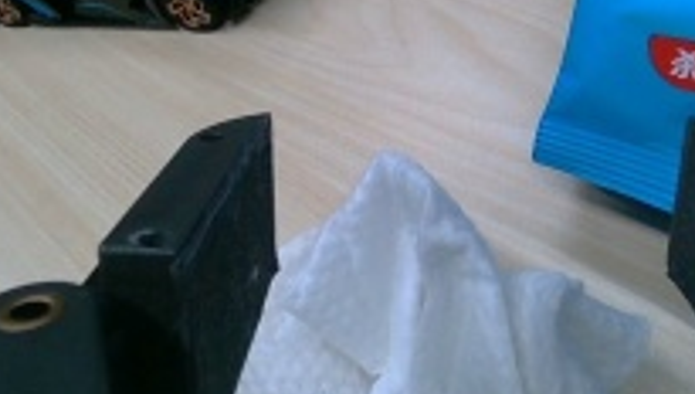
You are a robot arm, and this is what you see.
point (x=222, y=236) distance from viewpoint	77 millimeters.
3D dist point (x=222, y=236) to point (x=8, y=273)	171 millimeters.
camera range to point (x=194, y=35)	267 millimeters.
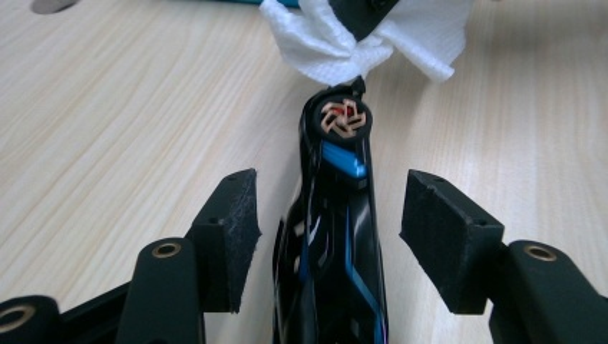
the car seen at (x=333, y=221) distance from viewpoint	85 millimeters.
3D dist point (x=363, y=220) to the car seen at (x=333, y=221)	8 millimeters.
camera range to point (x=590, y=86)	197 millimeters.
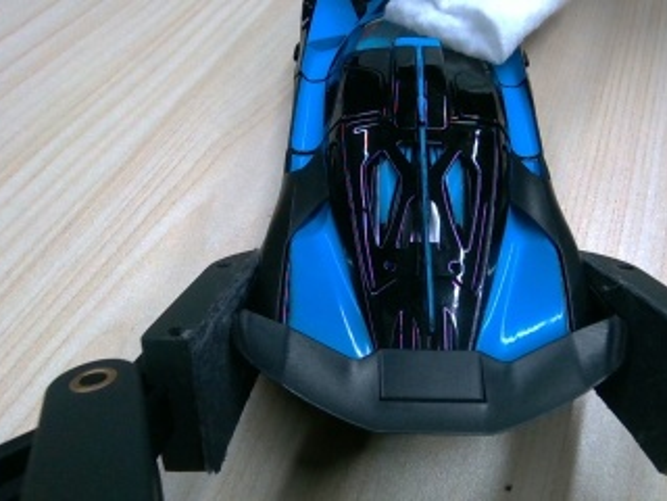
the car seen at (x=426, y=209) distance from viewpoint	81 millimeters.
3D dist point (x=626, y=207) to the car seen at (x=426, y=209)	80 millimeters.
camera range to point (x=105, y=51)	173 millimeters.
